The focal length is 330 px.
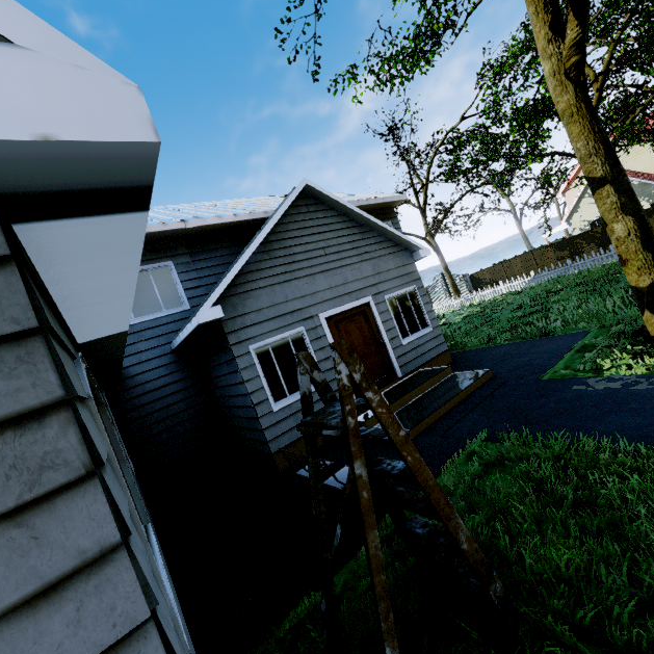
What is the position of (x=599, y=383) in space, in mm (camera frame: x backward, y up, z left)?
(-5230, -883, -4280)

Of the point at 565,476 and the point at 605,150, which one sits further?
the point at 605,150

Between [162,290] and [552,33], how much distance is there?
9595 mm

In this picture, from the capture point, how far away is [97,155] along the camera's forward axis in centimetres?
108

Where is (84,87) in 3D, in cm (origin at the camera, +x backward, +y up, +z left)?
(-104, 75, 76)

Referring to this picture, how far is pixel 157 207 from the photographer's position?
1381cm

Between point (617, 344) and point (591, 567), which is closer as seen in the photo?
point (591, 567)

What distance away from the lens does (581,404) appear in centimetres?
479

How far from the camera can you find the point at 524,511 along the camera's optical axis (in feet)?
10.2

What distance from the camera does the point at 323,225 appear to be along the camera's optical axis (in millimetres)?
8317

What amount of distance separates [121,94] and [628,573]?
3.99 meters

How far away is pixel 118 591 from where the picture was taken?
105 cm

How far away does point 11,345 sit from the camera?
1042 mm

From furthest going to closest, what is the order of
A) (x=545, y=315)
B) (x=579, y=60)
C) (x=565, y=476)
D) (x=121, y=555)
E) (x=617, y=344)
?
(x=545, y=315), (x=617, y=344), (x=579, y=60), (x=565, y=476), (x=121, y=555)

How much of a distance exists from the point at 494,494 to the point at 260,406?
433cm

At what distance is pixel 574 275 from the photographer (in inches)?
707

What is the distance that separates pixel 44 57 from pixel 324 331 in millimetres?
6755

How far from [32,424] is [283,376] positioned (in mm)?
5967

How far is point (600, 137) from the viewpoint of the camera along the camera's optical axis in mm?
5497

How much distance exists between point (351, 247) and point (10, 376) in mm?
8093

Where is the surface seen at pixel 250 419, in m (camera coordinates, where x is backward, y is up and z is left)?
(-6.89, -1.91, 1.59)

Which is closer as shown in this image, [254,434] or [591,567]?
[591,567]

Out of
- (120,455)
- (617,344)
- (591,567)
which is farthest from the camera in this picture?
(617,344)
